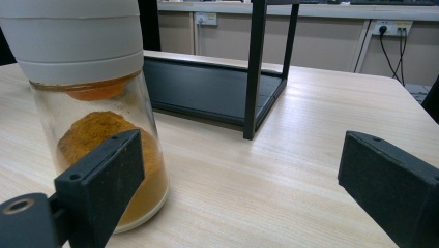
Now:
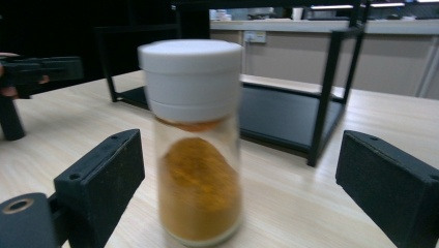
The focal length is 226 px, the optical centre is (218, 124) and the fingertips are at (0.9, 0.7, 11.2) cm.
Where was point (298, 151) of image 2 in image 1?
[235, 125]
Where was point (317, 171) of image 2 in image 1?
[253, 143]
